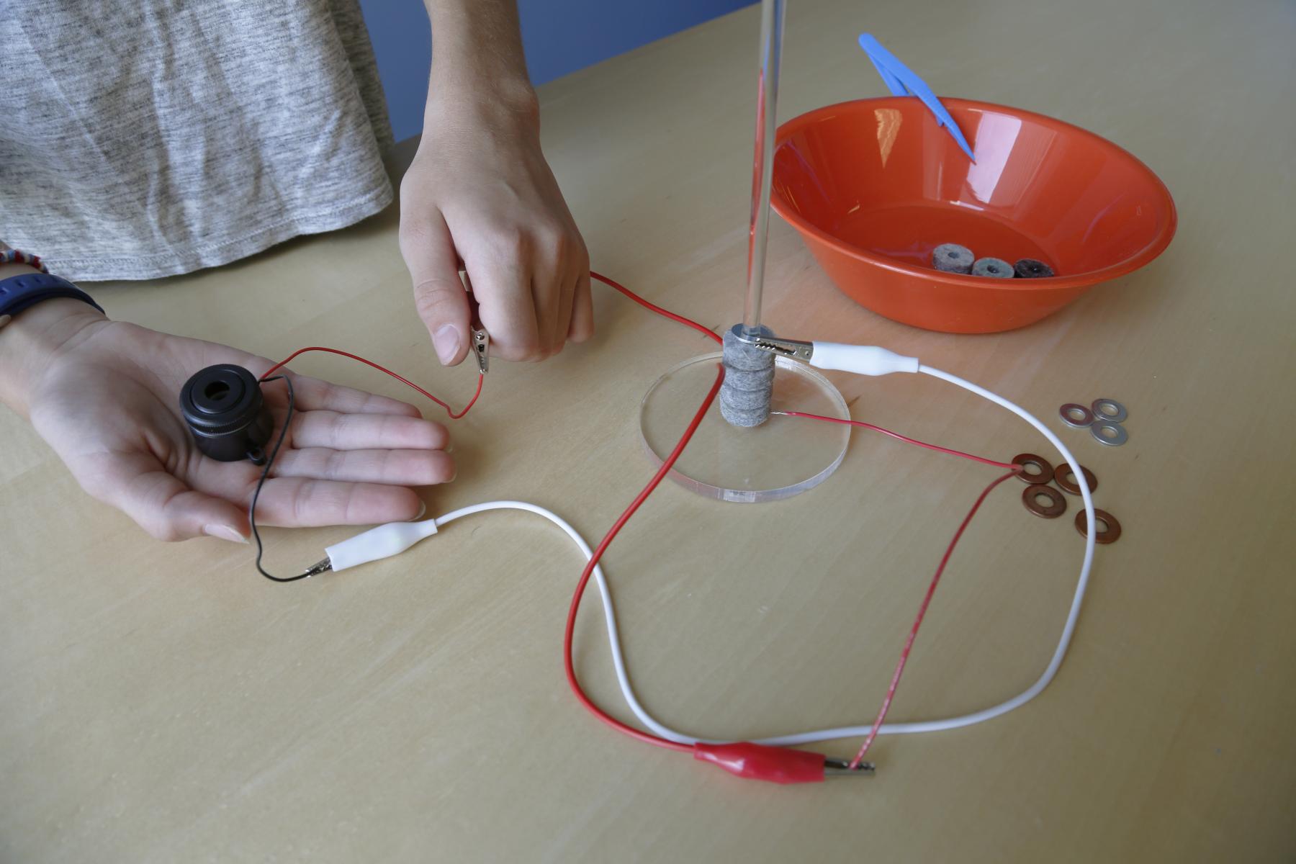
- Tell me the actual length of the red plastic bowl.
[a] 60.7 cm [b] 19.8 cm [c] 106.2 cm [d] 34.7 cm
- [b] 19.8 cm
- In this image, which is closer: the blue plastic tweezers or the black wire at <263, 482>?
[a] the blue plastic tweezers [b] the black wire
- [b] the black wire
